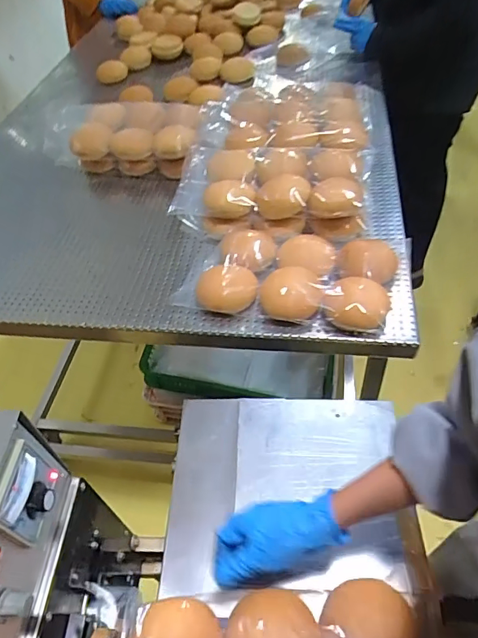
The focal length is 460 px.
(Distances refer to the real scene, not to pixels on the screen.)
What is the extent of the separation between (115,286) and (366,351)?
0.55m

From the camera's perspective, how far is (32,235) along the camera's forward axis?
119.4cm

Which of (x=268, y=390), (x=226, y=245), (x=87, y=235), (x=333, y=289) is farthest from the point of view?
(x=268, y=390)

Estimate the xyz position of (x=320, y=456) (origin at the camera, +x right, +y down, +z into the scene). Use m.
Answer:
(0.112, 0.190, 0.630)

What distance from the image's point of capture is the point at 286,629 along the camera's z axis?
46.8 centimetres

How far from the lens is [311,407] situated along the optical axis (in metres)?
0.68

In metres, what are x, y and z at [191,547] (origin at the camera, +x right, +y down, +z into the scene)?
(-0.060, 0.284, 0.568)

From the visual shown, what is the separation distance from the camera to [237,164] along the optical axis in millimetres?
939

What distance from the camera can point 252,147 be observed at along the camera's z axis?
36.58 inches

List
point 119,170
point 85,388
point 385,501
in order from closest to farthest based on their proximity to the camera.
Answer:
1. point 385,501
2. point 119,170
3. point 85,388

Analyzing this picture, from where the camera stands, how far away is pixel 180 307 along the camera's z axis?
29.74 inches

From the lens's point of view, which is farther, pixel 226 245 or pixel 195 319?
pixel 226 245

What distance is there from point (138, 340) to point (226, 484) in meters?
0.29

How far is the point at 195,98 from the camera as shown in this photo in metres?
1.30

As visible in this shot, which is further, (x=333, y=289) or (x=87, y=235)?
(x=87, y=235)

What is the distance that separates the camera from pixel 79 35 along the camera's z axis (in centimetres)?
204.6

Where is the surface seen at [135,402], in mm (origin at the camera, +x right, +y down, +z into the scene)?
(-406, 326, 1787)

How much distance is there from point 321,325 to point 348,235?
207 mm

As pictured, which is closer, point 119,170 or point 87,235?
point 119,170

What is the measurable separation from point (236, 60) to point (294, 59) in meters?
0.16

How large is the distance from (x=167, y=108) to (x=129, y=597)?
0.97 metres

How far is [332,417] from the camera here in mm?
670

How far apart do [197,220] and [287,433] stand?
437 millimetres
